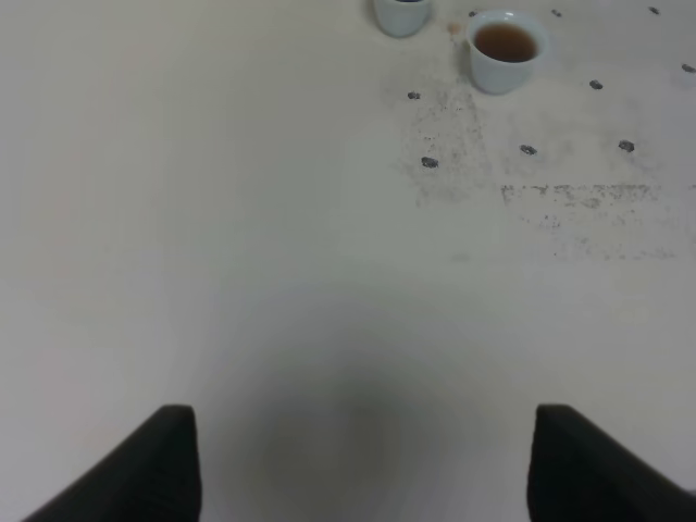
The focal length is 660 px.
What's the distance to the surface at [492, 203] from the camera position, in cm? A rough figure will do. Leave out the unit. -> 44
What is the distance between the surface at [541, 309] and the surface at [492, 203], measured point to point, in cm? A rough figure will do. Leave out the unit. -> 8
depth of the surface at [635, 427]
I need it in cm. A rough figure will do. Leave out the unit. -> 37
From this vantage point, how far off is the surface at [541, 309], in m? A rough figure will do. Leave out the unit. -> 0.41
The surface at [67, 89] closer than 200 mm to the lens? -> No.
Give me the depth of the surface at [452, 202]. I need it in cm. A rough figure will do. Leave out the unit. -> 44
